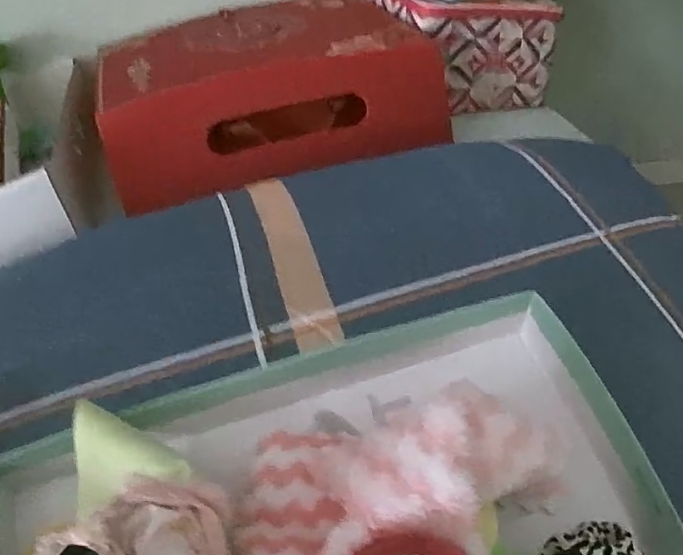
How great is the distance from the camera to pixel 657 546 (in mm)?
175

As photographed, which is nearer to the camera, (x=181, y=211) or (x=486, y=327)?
(x=486, y=327)

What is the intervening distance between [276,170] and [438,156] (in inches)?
6.02

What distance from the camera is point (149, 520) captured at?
0.15 meters

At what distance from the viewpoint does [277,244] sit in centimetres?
33.1

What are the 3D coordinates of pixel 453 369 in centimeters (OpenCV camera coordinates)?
(5.6, 4.4, 25.3)

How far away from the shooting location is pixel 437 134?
0.52 m

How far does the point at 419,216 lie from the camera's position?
0.34 meters

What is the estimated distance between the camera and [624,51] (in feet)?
2.77

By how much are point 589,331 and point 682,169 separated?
1182 mm

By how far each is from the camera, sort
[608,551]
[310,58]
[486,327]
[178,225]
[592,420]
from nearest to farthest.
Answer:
[608,551] < [592,420] < [486,327] < [178,225] < [310,58]

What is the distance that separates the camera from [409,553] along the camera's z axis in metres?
0.15

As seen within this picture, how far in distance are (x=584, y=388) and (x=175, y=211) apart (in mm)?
294

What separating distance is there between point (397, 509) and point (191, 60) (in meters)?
0.46

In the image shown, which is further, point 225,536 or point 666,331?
point 666,331

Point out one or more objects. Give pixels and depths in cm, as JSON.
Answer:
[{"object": "light-green cloth", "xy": [114, 453], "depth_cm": 18.9}, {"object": "green-rimmed white tray", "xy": [312, 365], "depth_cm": 23.3}, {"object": "pink-and-white fuzzy sock", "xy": [394, 470], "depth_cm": 16.4}]

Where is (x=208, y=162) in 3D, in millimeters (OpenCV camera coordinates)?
(-117, -107, 453)

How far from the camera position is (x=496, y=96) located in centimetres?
60.8
